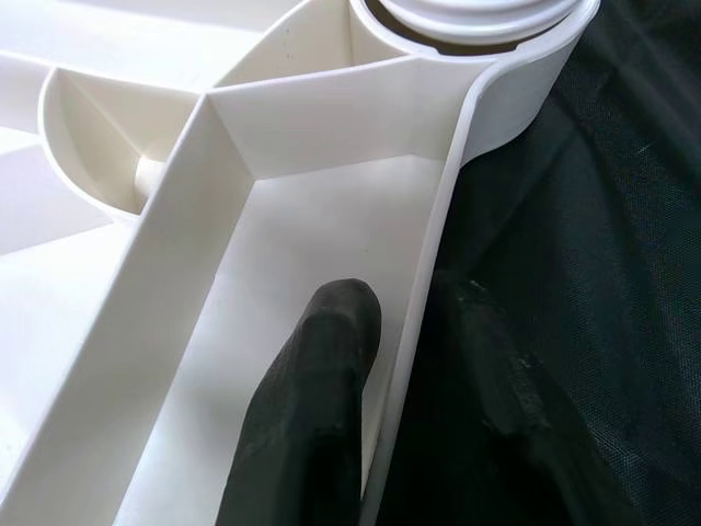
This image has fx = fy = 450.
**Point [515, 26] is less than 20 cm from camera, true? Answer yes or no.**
Yes.

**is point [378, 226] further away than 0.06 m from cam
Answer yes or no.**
Yes.

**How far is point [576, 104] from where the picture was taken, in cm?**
Roughly 14.1 cm from the viewpoint.

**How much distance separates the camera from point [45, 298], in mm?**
135 mm or so.

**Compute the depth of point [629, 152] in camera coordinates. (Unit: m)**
Roughly 0.134 m from the viewpoint.

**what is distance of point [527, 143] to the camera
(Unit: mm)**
135 mm.

